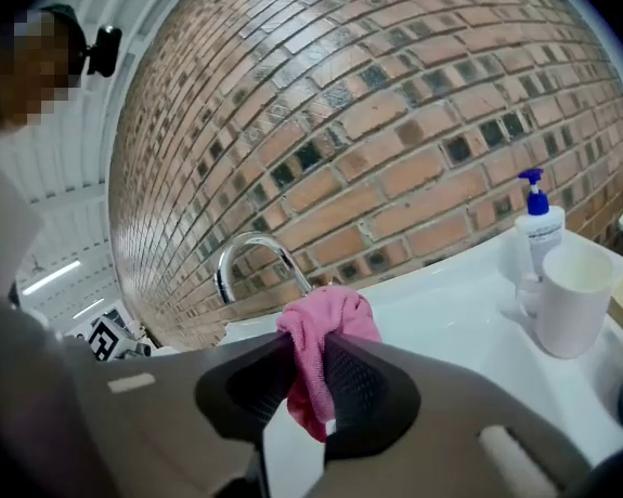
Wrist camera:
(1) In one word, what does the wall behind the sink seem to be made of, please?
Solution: Brick
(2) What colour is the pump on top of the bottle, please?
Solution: Blue
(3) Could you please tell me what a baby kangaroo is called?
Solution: A joey
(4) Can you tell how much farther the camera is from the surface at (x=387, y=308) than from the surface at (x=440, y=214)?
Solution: Approx. 4.4 centimeters.
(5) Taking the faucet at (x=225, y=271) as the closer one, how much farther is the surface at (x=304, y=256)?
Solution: Approx. 16.6 centimeters.
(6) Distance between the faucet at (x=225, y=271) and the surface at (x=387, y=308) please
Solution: Approx. 28.2 centimeters.
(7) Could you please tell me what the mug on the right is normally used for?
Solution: Holding drinks
